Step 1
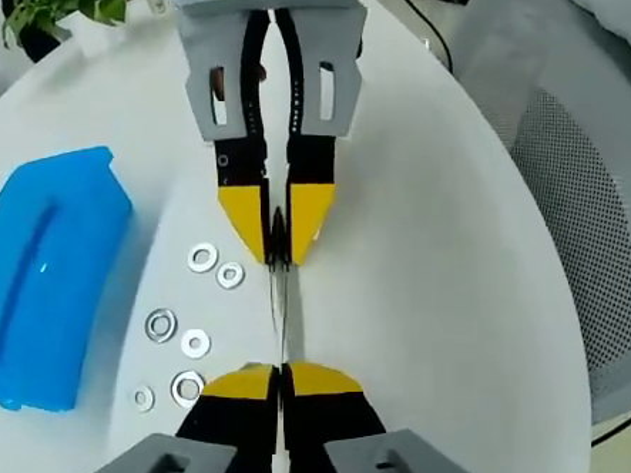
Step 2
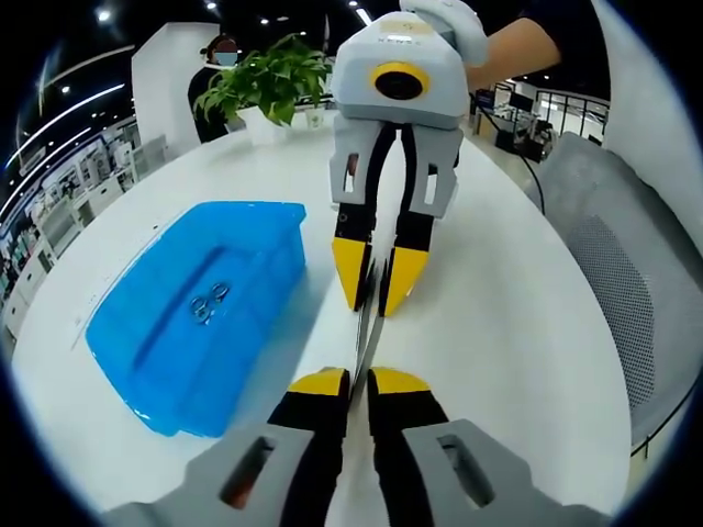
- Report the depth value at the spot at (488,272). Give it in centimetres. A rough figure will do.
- approx. 18 centimeters
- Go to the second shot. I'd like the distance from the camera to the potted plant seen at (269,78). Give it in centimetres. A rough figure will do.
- approx. 40 centimeters
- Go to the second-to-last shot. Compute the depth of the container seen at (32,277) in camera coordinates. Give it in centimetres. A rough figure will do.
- approx. 15 centimeters
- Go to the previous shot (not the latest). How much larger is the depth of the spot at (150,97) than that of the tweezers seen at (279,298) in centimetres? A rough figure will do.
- approx. 13 centimeters
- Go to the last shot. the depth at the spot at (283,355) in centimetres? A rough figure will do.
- approx. 13 centimeters
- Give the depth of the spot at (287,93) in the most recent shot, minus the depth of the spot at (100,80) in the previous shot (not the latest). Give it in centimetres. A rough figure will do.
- 10 centimeters
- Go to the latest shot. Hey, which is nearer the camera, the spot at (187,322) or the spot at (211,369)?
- the spot at (211,369)
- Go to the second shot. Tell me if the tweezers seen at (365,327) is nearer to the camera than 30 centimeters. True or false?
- true
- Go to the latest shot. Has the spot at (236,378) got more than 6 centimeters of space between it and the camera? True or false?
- true
